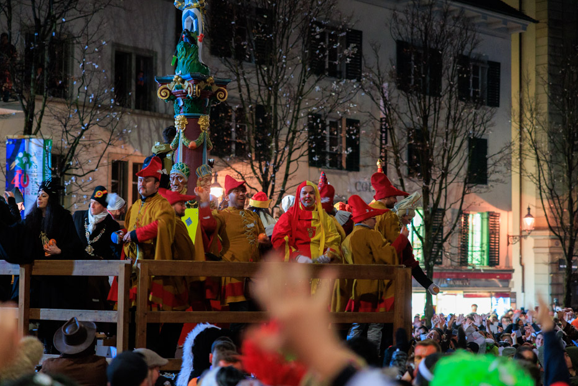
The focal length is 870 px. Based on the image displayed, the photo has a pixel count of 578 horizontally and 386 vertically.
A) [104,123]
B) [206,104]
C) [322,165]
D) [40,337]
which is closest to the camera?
[40,337]

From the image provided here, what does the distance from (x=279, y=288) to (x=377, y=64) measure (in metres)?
25.3

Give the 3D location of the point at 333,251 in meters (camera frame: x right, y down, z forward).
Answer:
(0.52, 0.67, 10.01)

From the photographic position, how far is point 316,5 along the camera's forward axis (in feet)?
76.1

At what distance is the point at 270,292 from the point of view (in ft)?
9.93

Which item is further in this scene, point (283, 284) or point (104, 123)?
point (104, 123)

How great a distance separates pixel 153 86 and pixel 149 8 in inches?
83.3

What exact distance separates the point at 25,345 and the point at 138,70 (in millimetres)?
19855

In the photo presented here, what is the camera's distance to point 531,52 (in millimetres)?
33642

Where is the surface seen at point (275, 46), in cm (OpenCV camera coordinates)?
(-34, -376, 2231)

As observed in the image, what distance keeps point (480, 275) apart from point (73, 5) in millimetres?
18014

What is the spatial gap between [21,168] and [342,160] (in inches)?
577

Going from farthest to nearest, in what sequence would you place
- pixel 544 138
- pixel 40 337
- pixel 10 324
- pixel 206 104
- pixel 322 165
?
pixel 544 138 → pixel 322 165 → pixel 206 104 → pixel 40 337 → pixel 10 324

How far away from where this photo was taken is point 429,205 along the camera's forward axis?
29.7 m

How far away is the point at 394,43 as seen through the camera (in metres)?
29.0

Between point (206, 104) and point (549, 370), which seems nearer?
point (549, 370)

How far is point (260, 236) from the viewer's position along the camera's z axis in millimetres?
10440

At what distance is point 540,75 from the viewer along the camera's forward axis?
107 feet

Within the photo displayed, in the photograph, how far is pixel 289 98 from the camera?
23.0 meters

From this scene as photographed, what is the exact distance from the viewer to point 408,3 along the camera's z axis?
94.5 feet

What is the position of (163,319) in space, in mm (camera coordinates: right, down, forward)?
(-1134, 1142, 7810)

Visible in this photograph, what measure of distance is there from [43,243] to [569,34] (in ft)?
95.4

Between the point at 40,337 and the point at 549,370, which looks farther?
the point at 40,337
